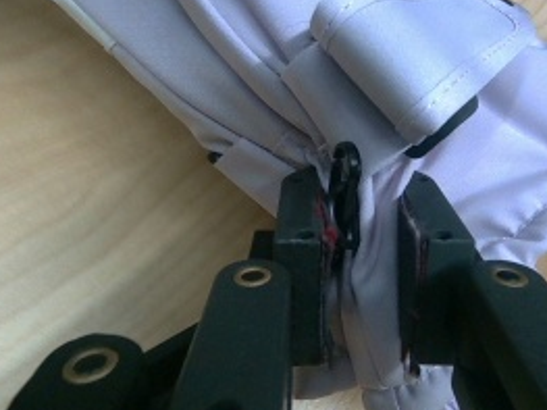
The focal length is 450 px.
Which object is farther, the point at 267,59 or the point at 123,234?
the point at 123,234

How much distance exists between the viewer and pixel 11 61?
6.95 inches

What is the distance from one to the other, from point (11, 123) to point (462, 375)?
0.164 metres

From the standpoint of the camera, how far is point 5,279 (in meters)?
0.142

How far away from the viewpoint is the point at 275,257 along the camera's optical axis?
79mm

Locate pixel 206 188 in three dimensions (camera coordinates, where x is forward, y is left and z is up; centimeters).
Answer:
(17.0, 2.4, 0.6)

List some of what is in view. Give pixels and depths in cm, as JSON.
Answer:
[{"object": "small black clip", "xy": [346, 186], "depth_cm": 9.0}]

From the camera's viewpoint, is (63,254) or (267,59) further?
(63,254)

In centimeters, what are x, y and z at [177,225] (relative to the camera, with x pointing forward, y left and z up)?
(16.1, 3.3, -0.7)

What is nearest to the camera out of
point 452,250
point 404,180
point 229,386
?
point 229,386

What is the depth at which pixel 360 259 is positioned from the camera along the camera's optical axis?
9.3 centimetres

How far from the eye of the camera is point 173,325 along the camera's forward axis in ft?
0.480

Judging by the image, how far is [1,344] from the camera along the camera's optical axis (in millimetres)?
135

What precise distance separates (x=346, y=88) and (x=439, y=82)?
1.9cm

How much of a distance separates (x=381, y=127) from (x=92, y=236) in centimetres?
10.6

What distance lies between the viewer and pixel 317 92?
9.3 centimetres

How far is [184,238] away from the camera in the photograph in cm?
16.0

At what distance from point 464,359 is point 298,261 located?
3.3 centimetres
